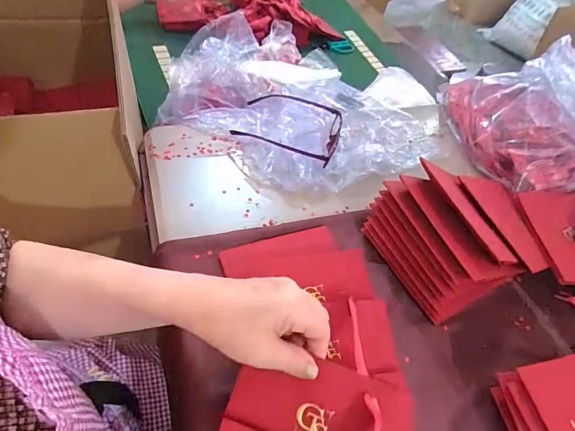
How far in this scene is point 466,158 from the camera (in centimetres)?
59.3

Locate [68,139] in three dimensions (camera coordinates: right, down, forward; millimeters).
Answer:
(-267, -93, 448)

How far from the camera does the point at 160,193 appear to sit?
0.467 metres

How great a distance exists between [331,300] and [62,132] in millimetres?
373

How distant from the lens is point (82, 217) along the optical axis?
0.521 meters

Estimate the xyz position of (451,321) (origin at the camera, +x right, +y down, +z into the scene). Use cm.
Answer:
(18.5, 11.9, 42.6)

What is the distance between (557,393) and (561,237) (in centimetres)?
22.1

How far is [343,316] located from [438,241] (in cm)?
13.5

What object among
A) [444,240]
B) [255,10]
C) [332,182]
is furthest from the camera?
[255,10]

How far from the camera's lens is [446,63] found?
1.795 metres

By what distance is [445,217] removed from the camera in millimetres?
432

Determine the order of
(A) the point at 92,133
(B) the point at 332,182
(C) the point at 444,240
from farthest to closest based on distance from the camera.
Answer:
(B) the point at 332,182
(A) the point at 92,133
(C) the point at 444,240

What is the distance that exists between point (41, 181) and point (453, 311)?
52.6 cm

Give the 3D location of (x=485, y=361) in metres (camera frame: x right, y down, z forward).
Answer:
(0.212, 0.156, 0.406)

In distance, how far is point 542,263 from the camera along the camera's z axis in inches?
17.62

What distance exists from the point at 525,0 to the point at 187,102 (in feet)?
8.355

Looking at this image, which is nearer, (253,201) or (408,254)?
(408,254)

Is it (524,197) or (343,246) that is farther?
(524,197)

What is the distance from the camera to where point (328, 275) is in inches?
17.01

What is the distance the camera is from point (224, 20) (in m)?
0.668

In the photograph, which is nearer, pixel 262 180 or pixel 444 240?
pixel 444 240

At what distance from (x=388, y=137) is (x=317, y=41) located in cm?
79.4

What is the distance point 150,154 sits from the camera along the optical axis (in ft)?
1.649
